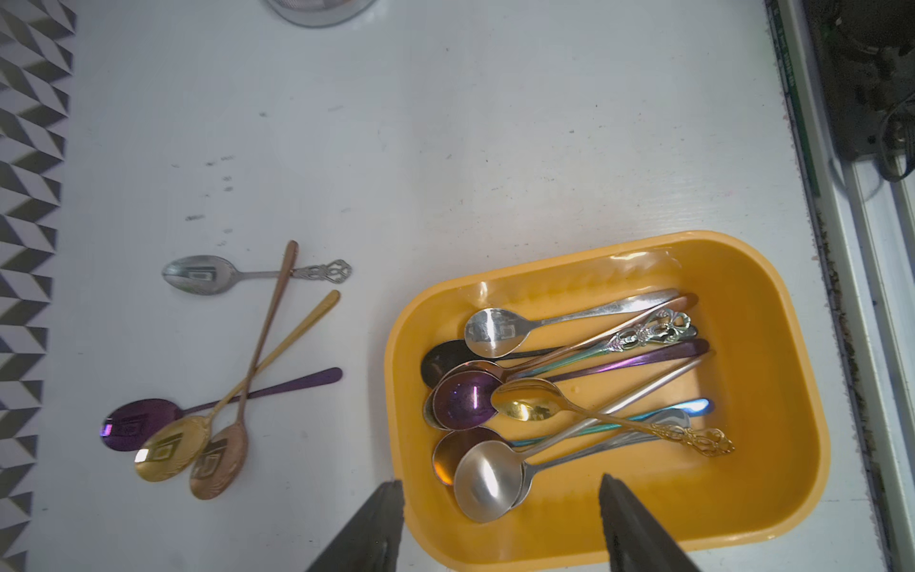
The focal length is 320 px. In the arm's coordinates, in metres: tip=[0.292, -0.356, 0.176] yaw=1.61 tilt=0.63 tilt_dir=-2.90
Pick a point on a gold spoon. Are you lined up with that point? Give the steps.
Gold spoon: at (529, 408)
Where the gripper would land if lowered vertically: (506, 407)
Error right in the picture ≈ 0.017 m
Error up in the picture ≈ -0.001 m
Picture right, in the arm's axes = (cos(yaw), sin(yaw)) = (cos(1.61), sin(1.61)) = (-0.039, 0.999)
Picture up, in the arm's axes = (-sin(yaw), cos(yaw)) = (-0.999, -0.039)
Move = error right * picture right + error up * picture up = 0.017 * (-0.039, 0.999) + (-0.001) * (-0.999, -0.039) = (0.000, 0.017) m
Target = tip + move = (0.292, -0.356) + (0.000, 0.017) = (0.292, -0.339) m
Distance to move = sqrt(0.000^2 + 0.017^2) = 0.017 m
Lined up (within 0.02 m)? 0.017 < 0.02, so yes
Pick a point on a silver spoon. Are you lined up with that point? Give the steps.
Silver spoon: at (198, 273)
Where the gripper would land if lowered vertically: (506, 407)
Error right in the picture ≈ -0.281 m
Error up in the picture ≈ 0.105 m
Picture right, in the arm's axes = (cos(yaw), sin(yaw)) = (cos(1.61), sin(1.61)) = (-0.039, 0.999)
Picture up, in the arm's axes = (-sin(yaw), cos(yaw)) = (-0.999, -0.039)
Move = error right * picture right + error up * picture up = -0.281 * (-0.039, 0.999) + 0.105 * (-0.999, -0.039) = (-0.094, -0.285) m
Target = tip + move = (0.292, -0.356) + (-0.094, -0.285) = (0.198, -0.641) m
Distance to move = sqrt((-0.094)^2 + (-0.285)^2) = 0.300 m
Lined up (within 0.02 m)? 0.300 >= 0.02, so no
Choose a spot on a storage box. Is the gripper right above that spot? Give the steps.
Storage box: at (773, 277)
Where the gripper would land if lowered vertically: (506, 407)
Error right in the picture ≈ 0.155 m
Error up in the picture ≈ 0.076 m
Picture right, in the arm's axes = (cos(yaw), sin(yaw)) = (cos(1.61), sin(1.61)) = (-0.039, 0.999)
Picture up, in the arm's axes = (-sin(yaw), cos(yaw)) = (-0.999, -0.039)
Move = error right * picture right + error up * picture up = 0.155 * (-0.039, 0.999) + 0.076 * (-0.999, -0.039) = (-0.082, 0.152) m
Target = tip + move = (0.292, -0.356) + (-0.082, 0.152) = (0.210, -0.204) m
Distance to move = sqrt((-0.082)^2 + 0.152^2) = 0.173 m
Lined up (within 0.02 m)? 0.173 >= 0.02, so no
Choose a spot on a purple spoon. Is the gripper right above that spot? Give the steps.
Purple spoon: at (136, 423)
Where the gripper would land if lowered vertically: (506, 407)
Error right in the picture ≈ -0.324 m
Error up in the picture ≈ -0.019 m
Picture right, in the arm's axes = (cos(yaw), sin(yaw)) = (cos(1.61), sin(1.61)) = (-0.039, 0.999)
Picture up, in the arm's axes = (-sin(yaw), cos(yaw)) = (-0.999, -0.039)
Move = error right * picture right + error up * picture up = -0.324 * (-0.039, 0.999) + (-0.019) * (-0.999, -0.039) = (0.032, -0.323) m
Target = tip + move = (0.292, -0.356) + (0.032, -0.323) = (0.324, -0.679) m
Distance to move = sqrt(0.032^2 + (-0.323)^2) = 0.325 m
Lined up (within 0.02 m)? 0.325 >= 0.02, so no
